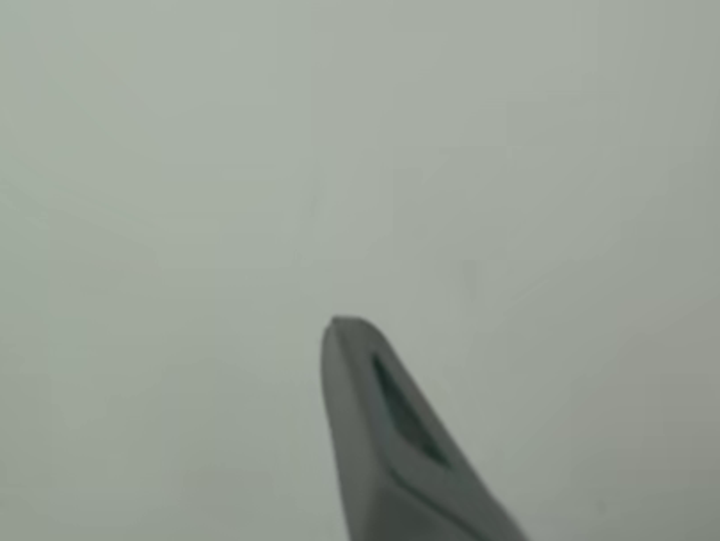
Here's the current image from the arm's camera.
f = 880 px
distance from camera to the spot at (159, 228)? Answer in a sentence.
The spot at (159, 228) has a depth from the camera of 61 centimetres.
distance from camera to the spot at (342, 193)? Answer in a sentence.
The spot at (342, 193) has a depth from the camera of 61 centimetres.
distance from camera to the spot at (719, 417)? Answer in a sentence.
The spot at (719, 417) has a depth from the camera of 68 centimetres.
distance from camera to the spot at (432, 486)? Answer in a sentence.
The spot at (432, 486) has a depth from the camera of 9 centimetres.
